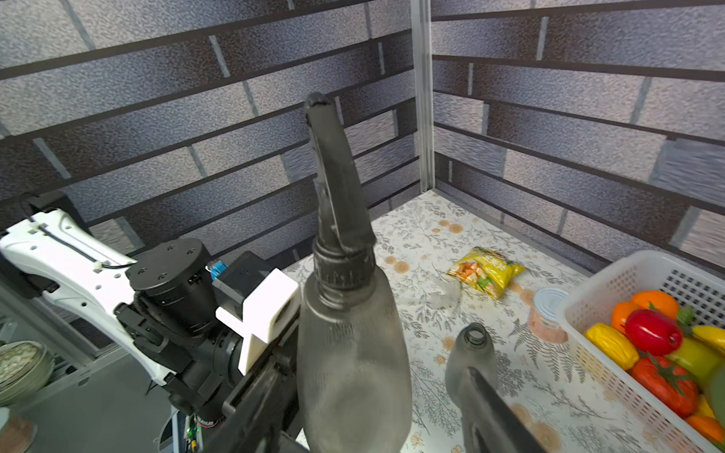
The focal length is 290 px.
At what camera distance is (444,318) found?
24.09 inches

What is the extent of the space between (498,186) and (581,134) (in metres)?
0.243

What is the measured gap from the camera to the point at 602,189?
1.888ft

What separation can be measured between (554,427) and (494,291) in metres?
0.225

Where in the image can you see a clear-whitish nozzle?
(439, 296)

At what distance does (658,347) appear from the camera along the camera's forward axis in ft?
1.366

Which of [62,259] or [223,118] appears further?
[223,118]

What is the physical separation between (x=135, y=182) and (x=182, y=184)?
0.264 feet

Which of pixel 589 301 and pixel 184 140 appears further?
pixel 184 140

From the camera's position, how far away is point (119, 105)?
53.1 cm

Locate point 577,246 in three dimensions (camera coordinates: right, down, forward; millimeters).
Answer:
(504, 44, 669)

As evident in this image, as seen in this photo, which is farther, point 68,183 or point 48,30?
point 68,183

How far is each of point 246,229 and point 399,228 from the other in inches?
16.76

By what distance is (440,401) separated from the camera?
495mm

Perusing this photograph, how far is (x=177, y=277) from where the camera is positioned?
0.217 meters

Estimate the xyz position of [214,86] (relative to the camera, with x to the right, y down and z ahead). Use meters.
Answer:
(-0.301, -0.267, 0.593)

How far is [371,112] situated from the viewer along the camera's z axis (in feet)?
2.653

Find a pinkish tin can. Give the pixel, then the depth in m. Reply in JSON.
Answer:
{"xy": [549, 313], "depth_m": 0.515}

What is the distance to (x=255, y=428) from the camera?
0.078m
